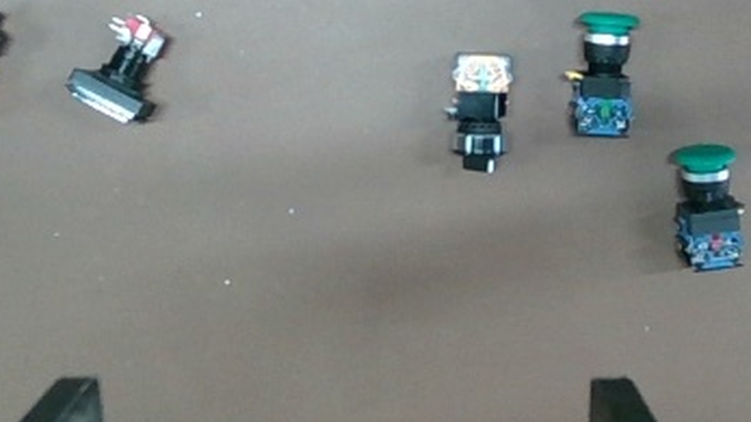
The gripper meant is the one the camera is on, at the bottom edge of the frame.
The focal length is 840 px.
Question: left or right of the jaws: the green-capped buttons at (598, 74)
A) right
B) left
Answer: A)

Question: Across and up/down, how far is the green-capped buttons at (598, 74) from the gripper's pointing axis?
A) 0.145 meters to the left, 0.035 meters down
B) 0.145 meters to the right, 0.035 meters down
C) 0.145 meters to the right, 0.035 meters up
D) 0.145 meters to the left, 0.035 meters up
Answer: C)

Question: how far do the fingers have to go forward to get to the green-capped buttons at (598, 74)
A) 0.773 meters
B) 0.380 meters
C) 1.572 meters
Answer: B)

